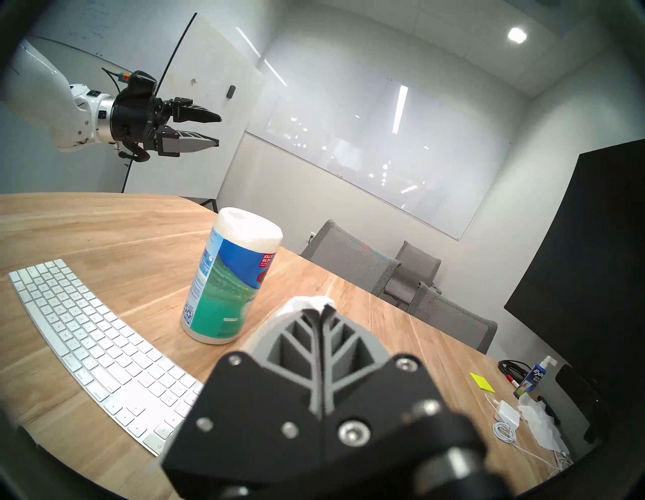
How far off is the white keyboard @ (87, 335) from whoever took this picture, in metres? 0.269 m
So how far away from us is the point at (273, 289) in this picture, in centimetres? 67.9 cm
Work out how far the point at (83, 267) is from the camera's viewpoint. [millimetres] 378 mm
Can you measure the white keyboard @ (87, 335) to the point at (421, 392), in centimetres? 40.6 cm
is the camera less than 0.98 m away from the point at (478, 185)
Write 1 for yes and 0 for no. 0
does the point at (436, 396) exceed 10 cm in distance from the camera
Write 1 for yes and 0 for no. 0
